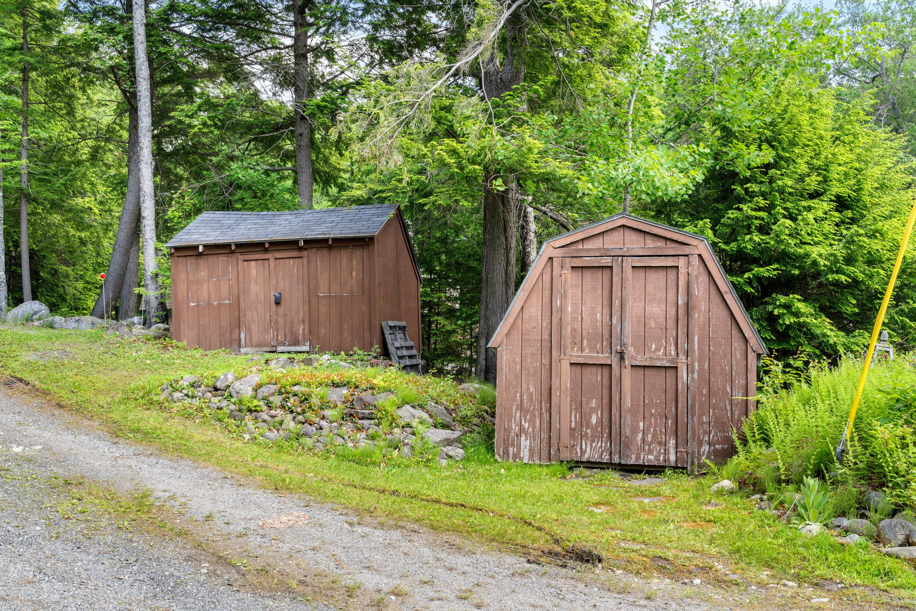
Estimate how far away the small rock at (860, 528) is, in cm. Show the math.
Endpoints: (845, 523), (876, 532)
True size ≈ 24.0 cm
Size in the image = √((876 - 845)² + (532 - 523)²) = 32 px
Focal length ≈ 840 px
Distance from the camera = focal length · true size / size in the image = 840 · 24.0 / 32 = 630.0 cm
